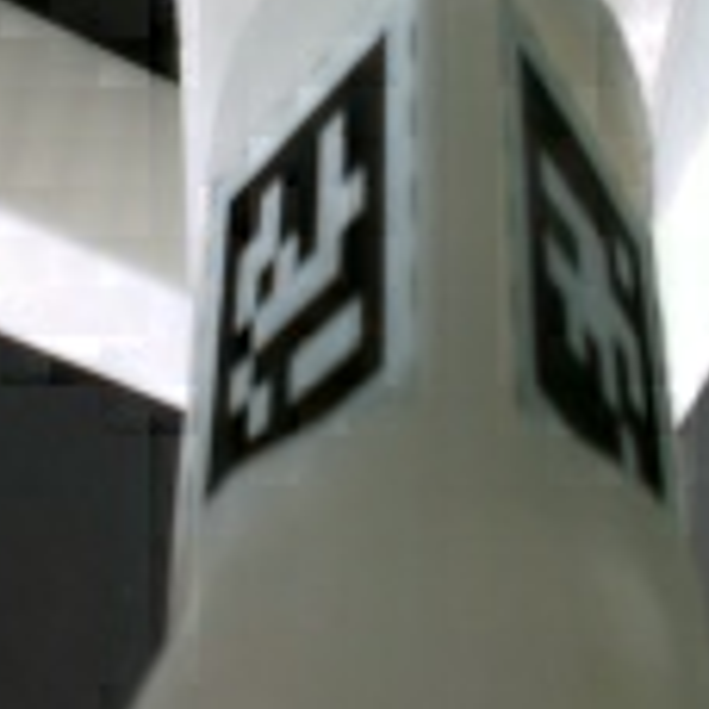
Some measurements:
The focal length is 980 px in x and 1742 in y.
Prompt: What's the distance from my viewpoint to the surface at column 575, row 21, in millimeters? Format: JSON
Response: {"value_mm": 101}

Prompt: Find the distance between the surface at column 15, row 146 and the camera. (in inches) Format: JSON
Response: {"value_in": 7.0}

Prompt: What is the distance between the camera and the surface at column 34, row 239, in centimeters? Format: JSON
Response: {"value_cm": 17.4}

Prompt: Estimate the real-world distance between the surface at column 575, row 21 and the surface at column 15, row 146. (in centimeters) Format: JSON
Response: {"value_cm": 11.4}

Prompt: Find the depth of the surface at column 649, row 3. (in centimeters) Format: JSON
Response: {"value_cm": 10.9}

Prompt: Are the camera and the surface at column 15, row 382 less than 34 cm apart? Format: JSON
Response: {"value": true}

